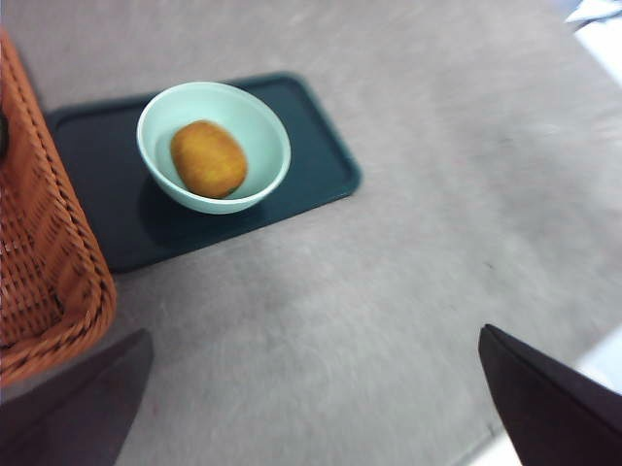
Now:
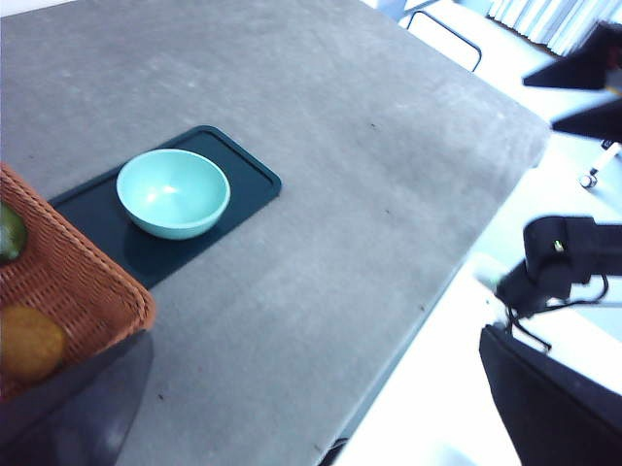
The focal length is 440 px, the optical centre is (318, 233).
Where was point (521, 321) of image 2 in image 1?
out of view
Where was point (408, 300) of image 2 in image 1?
[476, 405]
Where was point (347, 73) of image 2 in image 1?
[496, 63]
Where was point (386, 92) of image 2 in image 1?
[537, 103]
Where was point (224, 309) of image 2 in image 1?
[222, 331]
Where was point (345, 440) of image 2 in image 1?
out of view
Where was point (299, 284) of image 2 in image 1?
[335, 330]
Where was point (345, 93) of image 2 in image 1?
[485, 88]
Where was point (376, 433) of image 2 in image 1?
out of view
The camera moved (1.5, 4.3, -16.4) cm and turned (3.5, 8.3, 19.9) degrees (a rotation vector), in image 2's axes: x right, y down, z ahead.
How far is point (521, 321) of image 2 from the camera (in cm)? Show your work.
Match in image 1: out of view, so can't triangulate
Depth ≈ 58.8 cm
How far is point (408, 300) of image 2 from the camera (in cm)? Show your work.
Match in image 1: (476, 405)
Lens distortion: small
Without the rotation = (476, 405) rotated by (-3.5, -8.3, -19.9) degrees = (462, 375)
Shift in y = 375 − 300 = 75 px
Pixels from centre = 375 − 233 = 142 px
Depth = (focal length × move down − pixels from centre × move ahead) ÷ shift = (440 × 4.3 − 142 × (-16.4)) ÷ 75 = (1892 − (-2328.8)) ÷ 75 = 4220.8 ÷ 75 = 56.3 cm
